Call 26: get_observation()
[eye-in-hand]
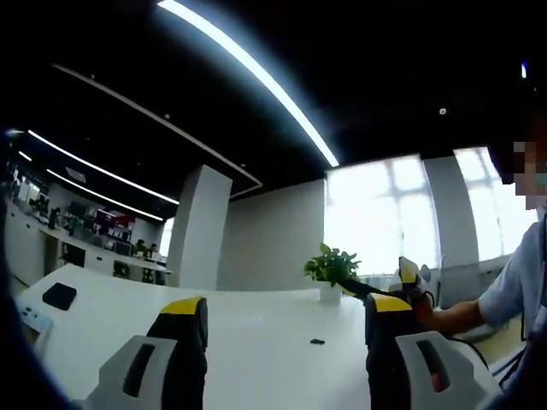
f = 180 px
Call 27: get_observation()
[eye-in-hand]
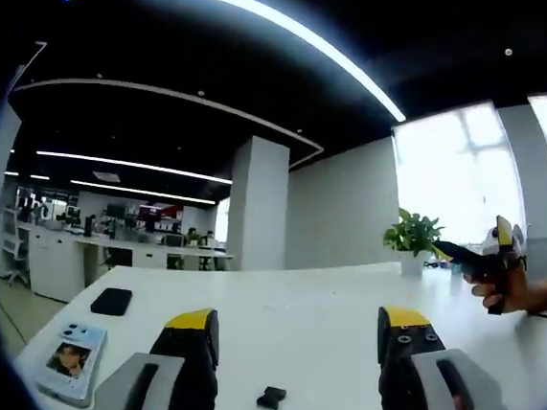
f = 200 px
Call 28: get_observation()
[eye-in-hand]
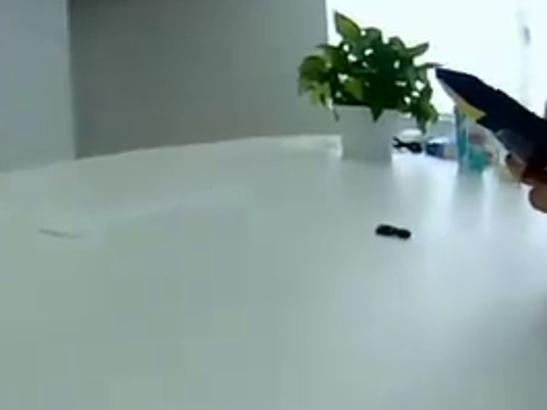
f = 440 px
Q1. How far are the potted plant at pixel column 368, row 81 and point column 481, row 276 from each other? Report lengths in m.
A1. about 0.81 metres

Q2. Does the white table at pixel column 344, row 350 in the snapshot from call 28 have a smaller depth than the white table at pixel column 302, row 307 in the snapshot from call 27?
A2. yes

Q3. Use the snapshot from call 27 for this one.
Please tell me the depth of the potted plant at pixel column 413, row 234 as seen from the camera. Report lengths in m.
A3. about 0.88 metres

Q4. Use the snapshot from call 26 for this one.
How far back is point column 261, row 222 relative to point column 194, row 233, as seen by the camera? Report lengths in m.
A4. about 0.85 metres

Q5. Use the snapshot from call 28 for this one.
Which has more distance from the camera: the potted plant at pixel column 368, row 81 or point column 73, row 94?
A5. point column 73, row 94

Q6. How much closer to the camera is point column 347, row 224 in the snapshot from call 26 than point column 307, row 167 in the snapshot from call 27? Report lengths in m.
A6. 1.35 metres

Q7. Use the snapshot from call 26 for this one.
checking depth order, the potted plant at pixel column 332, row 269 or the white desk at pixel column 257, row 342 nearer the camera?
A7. the white desk

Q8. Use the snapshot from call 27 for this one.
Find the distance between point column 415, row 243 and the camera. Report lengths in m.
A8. about 0.85 metres

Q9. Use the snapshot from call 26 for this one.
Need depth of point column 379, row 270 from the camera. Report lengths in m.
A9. about 2.10 metres

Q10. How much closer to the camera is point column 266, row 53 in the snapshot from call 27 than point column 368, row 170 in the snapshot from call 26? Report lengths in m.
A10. 0.85 metres

